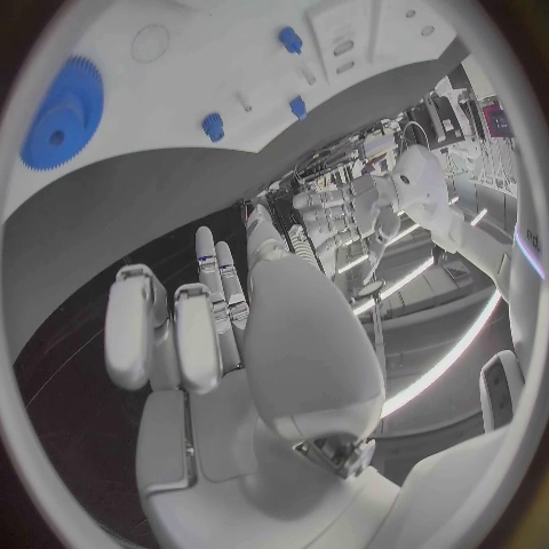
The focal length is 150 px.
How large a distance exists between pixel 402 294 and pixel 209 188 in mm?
4265

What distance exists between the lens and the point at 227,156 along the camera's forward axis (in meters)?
0.23

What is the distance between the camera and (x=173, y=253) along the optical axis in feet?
2.22

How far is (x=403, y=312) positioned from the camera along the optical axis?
2.70 m

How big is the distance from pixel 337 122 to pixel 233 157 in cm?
28.6

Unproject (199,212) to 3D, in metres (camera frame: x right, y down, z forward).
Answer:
(-0.221, -0.159, 0.445)

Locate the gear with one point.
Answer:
[63, 114]

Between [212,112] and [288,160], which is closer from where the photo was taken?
[212,112]

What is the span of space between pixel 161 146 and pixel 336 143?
0.57 meters

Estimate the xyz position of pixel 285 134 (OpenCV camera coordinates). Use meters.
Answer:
(0.032, -0.225, 0.260)

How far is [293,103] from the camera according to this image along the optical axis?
159 millimetres

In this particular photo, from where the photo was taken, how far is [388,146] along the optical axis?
0.58m

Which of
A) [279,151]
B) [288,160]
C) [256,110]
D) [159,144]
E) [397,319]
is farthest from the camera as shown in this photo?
[397,319]

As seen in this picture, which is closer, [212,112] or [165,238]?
[212,112]

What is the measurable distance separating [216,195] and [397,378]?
349.8cm

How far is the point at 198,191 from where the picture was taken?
298mm

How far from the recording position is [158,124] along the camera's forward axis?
0.09 m

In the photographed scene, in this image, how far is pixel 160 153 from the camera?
124 mm
